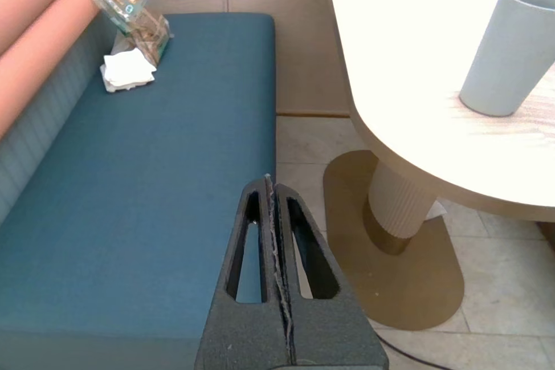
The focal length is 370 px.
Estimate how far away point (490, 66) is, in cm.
38.1
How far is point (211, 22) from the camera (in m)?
1.30
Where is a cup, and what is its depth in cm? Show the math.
Position in the image: (516, 53)
Edges: (489, 20), (550, 67)
Span in pixels = √((550 - 489)² + (67 - 20)²) = 77 px
True span ≈ 7.5 cm
Depth = focal length · true span / span in pixels = 370 · 7.5 / 77 = 36.0 cm
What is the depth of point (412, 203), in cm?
95.0
